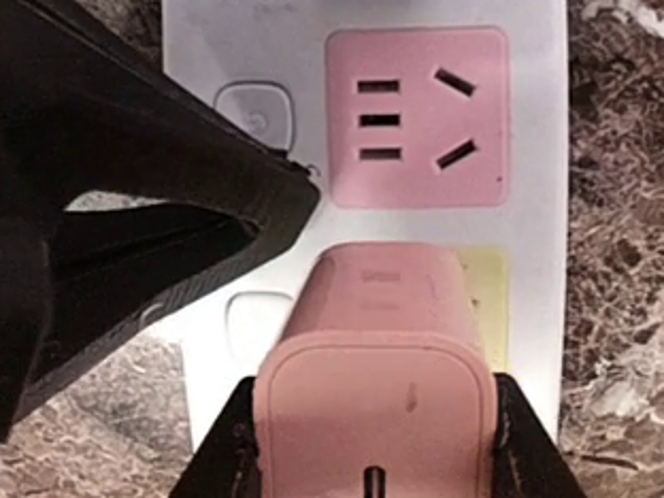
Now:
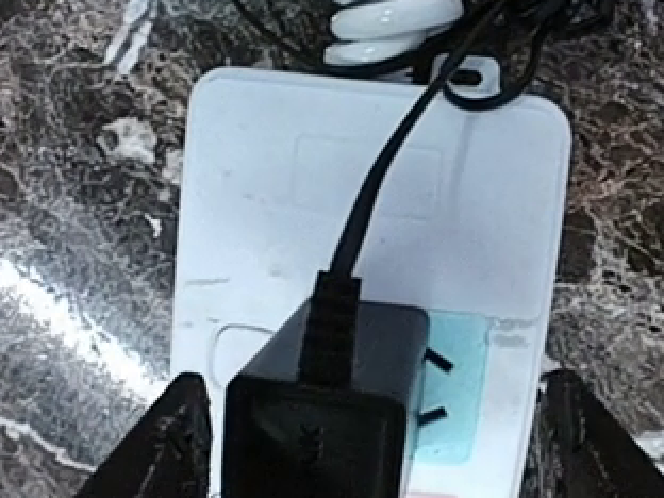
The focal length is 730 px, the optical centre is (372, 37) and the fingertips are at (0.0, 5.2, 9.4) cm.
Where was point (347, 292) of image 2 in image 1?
out of view
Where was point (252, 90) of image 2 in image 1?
out of view
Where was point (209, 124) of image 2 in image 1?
out of view
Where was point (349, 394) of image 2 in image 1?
out of view
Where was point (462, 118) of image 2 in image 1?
out of view
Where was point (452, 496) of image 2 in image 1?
[494, 27]
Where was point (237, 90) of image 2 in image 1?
out of view
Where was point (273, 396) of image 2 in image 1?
out of view
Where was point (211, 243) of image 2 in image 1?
out of view
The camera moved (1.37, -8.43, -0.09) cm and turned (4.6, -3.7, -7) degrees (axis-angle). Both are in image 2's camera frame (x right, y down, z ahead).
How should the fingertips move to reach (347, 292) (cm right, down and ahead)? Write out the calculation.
In image 1: out of view, so can't triangulate
Depth ≈ 9.8 cm
Right of the camera ≈ -0.3 cm
Down from the camera ≈ 3.6 cm
From the fingertips = (right, down, depth) - fingertips = (-0.3, 3.6, 9.8) - (0.0, 5.2, 9.4) = (-0.3, -1.6, 0.4) cm
If I closed now, would that point be between the fingertips? maybe
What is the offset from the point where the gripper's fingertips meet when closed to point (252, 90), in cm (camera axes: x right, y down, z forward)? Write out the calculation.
In image 1: out of view, so can't triangulate
Depth ≈ 14.5 cm
Right of the camera = (x - centre x) * depth / focal length = (252 - 372) * 14.5 / 730 = -2.4 cm
Down from the camera = (y - centre y) * depth / focal length = (90 - 37) * 14.5 / 730 = 1.1 cm
From the fingertips = (right, down, depth) - fingertips = (-2.4, 1.1, 14.5) - (0.0, 5.2, 9.4) = (-2.4, -4.1, 5.1) cm
If I closed now, would that point be between the fingertips? no
